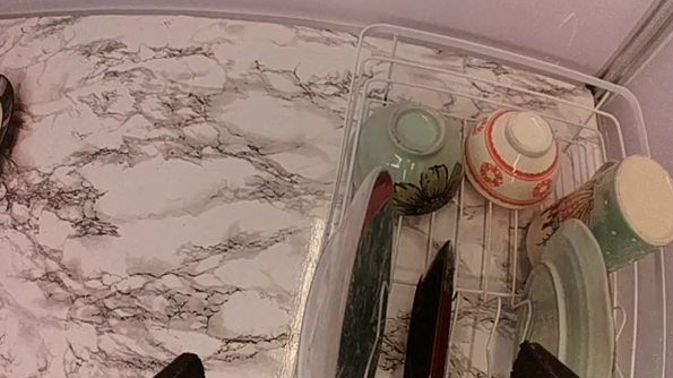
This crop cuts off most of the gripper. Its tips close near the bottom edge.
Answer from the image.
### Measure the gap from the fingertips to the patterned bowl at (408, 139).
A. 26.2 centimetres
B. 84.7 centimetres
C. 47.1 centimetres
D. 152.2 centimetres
A

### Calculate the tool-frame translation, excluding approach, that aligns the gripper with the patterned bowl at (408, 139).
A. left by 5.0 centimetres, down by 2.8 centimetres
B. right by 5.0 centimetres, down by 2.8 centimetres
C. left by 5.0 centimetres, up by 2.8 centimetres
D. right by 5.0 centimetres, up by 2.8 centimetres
B

